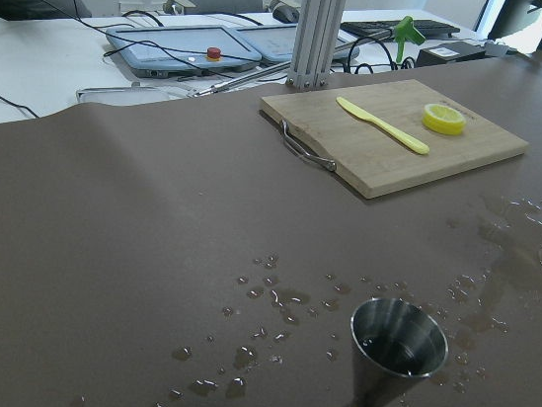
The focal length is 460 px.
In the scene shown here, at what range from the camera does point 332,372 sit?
330 millimetres

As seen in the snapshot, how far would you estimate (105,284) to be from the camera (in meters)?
0.366

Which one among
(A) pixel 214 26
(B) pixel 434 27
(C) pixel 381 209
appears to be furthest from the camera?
(B) pixel 434 27

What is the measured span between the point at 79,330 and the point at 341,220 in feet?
0.881

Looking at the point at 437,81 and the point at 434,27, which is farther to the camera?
the point at 434,27

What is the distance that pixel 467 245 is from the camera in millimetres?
478

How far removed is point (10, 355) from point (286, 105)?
459 mm

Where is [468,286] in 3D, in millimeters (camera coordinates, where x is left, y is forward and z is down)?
(-185, 426, 78)

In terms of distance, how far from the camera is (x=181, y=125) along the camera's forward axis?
58.6 centimetres

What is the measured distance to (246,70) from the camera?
1.022m

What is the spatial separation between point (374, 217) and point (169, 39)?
2.480ft

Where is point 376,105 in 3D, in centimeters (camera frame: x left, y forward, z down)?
(-16.0, 69.5, -14.9)

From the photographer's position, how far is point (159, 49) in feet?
3.219

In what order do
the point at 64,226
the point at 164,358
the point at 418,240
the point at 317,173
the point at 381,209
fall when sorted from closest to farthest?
the point at 164,358
the point at 64,226
the point at 418,240
the point at 381,209
the point at 317,173

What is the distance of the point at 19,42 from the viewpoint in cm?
98.6

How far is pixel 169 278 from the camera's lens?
38.1 centimetres

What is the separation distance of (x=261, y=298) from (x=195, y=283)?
0.056 metres

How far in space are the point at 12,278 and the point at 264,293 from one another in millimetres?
197

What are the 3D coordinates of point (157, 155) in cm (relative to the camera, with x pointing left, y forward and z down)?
(12.8, 52.4, -5.4)

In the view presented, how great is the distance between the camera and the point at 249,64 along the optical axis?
1.015m

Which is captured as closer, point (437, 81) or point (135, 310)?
point (135, 310)

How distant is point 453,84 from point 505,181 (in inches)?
13.65

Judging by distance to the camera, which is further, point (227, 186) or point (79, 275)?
point (227, 186)
